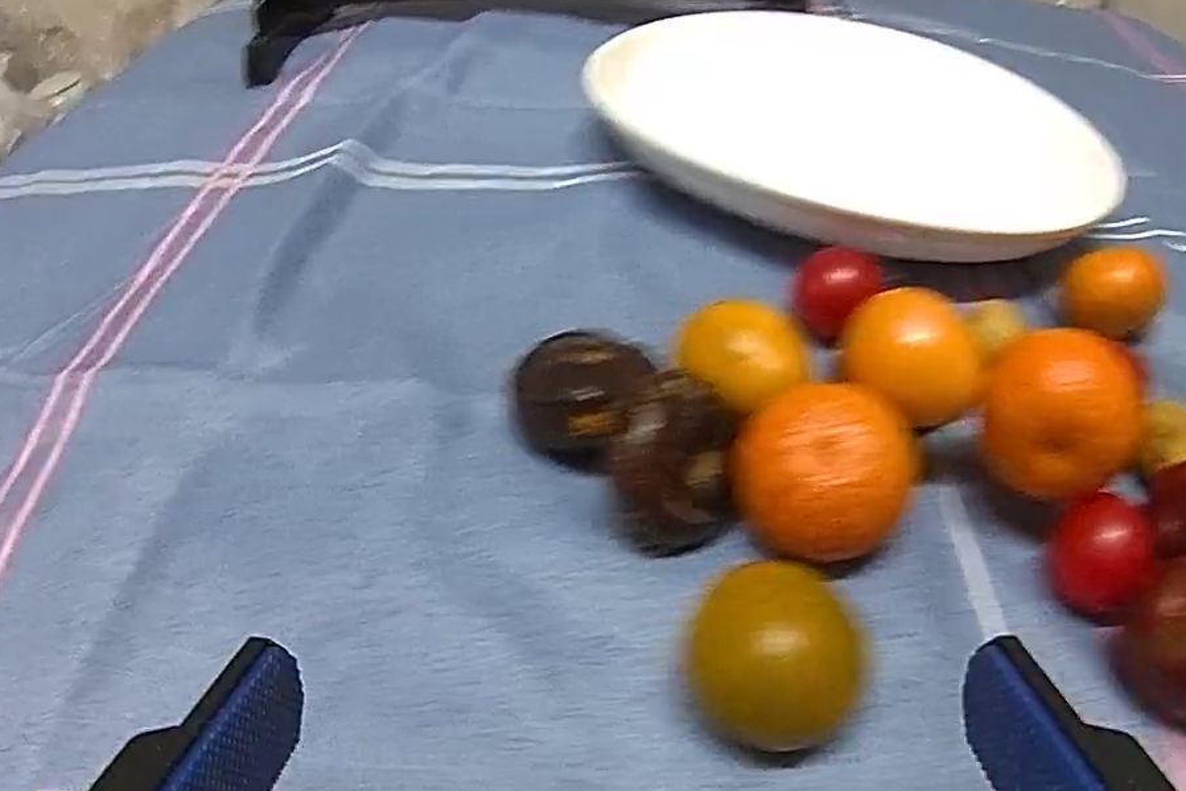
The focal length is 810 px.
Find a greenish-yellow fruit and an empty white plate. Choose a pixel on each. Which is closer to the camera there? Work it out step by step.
Greenish-yellow fruit: pixel (774, 658), depth ≈ 14.7 cm
Empty white plate: pixel (855, 134), depth ≈ 37.8 cm
Depths: 14.7 < 37.8
Answer: greenish-yellow fruit
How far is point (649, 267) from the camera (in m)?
0.288
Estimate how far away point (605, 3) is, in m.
0.507
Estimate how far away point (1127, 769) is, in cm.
7.2
